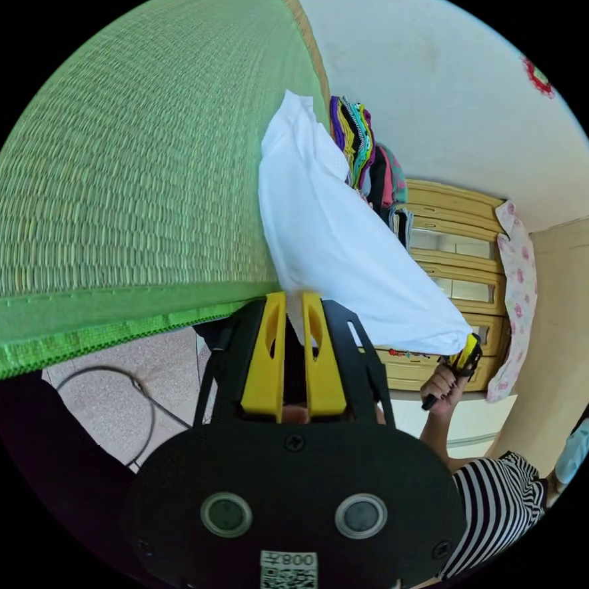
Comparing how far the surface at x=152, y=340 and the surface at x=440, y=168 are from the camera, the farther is the surface at x=440, y=168.
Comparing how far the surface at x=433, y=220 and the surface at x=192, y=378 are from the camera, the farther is the surface at x=433, y=220.
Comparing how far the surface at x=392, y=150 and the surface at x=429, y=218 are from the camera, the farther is the surface at x=429, y=218.
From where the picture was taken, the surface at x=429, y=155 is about 855 millimeters away.
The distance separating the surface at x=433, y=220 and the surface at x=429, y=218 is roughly 35 millimeters.
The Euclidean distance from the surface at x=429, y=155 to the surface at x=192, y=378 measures 1897 millimeters.
